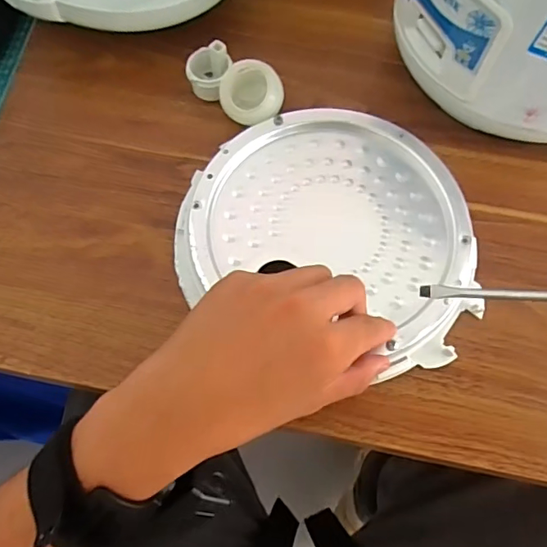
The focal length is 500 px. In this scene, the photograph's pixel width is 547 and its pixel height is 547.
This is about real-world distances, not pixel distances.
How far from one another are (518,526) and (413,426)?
0.693ft

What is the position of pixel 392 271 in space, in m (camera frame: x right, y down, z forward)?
(0.078, -0.001, 0.324)

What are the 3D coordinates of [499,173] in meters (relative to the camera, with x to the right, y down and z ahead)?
(0.168, -0.074, 0.368)

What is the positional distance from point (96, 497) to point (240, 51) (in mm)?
336

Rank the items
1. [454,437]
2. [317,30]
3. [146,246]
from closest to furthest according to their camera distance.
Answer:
[454,437] < [146,246] < [317,30]

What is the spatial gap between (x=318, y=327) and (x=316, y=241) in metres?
0.110

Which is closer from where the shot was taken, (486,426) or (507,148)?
(486,426)

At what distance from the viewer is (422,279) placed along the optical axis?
0.322 metres

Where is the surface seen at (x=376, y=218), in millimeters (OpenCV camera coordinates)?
(70, -38, 336)

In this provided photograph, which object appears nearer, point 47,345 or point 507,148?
point 47,345

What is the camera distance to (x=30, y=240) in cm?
34.1

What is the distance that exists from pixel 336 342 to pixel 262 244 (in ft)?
0.388

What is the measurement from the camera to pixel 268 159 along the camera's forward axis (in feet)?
1.153

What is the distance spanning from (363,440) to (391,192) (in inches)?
6.54

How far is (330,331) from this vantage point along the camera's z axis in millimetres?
226

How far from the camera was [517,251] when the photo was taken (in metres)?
0.346

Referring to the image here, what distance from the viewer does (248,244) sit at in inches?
12.89

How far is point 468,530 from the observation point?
42.3 centimetres

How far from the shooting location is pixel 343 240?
32.9 cm

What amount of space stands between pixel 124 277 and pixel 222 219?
0.076 m

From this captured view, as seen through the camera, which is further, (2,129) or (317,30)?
(317,30)

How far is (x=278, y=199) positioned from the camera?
340 millimetres

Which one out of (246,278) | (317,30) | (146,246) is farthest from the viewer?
(317,30)
